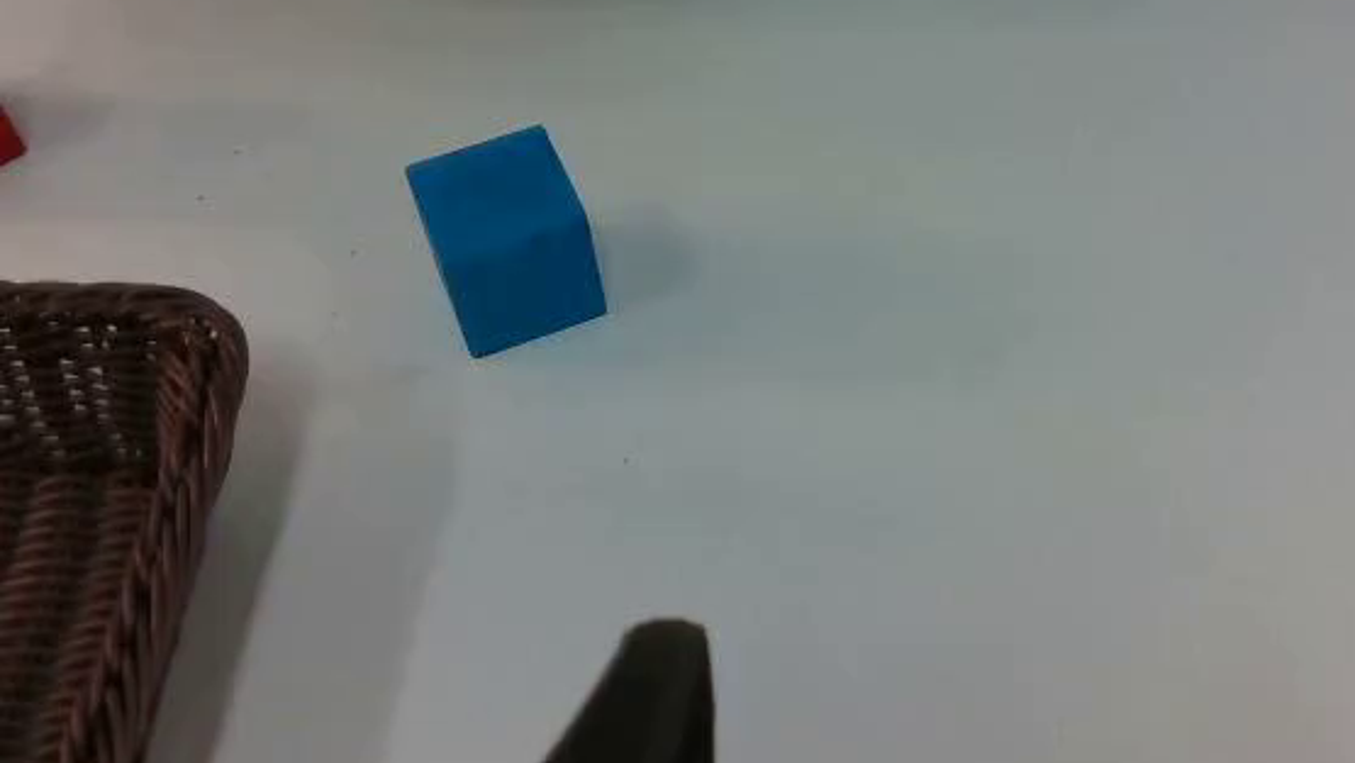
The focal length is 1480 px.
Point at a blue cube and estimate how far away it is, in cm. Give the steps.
Location: (500, 210)
Opposite edges: (478, 143), (543, 332)
Span in pixels = √((543 − 478)² + (332 − 143)²) = 200 px
Actual span ≈ 6.7 cm
Distance = focal length × actual span / span in pixels = 1480 × 6.7 / 200 = 49.6 cm
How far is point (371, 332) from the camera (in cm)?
51.4
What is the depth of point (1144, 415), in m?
0.477
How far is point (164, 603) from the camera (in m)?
0.383
